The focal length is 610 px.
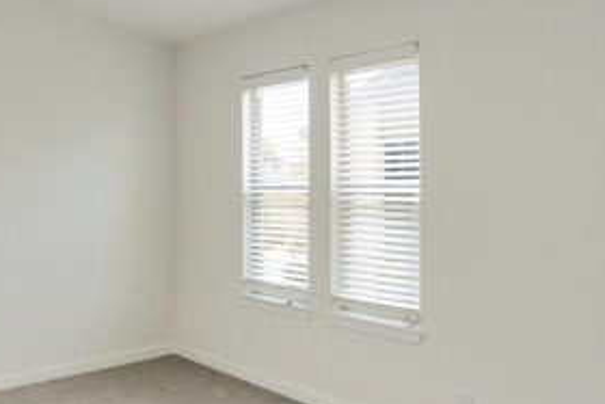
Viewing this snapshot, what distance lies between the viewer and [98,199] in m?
4.45

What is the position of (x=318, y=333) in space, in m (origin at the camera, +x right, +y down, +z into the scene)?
(0.07, 0.84, 4.01)

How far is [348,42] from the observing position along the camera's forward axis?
380cm

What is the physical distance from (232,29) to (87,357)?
2.70 m

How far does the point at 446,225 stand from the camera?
11.2 ft

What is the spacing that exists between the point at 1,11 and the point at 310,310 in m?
2.90

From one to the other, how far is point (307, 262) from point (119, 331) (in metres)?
1.66

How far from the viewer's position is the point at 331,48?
3.88m

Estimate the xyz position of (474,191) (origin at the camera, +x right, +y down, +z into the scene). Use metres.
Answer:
(0.83, -0.06, 3.32)

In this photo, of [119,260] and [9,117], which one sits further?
[119,260]

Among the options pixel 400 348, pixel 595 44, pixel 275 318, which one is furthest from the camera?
pixel 275 318

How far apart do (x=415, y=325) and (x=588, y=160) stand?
1.21 m

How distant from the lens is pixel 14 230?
12.9ft

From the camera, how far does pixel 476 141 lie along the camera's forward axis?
3311 millimetres

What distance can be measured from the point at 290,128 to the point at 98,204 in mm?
1574

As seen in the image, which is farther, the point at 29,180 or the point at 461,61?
the point at 29,180

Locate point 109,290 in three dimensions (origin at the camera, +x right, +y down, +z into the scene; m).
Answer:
(-1.51, 0.69, 4.53)

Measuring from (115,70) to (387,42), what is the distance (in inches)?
83.9

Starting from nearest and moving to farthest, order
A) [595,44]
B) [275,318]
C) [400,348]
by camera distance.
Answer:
[595,44]
[400,348]
[275,318]

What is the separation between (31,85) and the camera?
13.1ft

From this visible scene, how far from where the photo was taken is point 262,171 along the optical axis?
4383 millimetres

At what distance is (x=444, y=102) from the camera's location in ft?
11.2
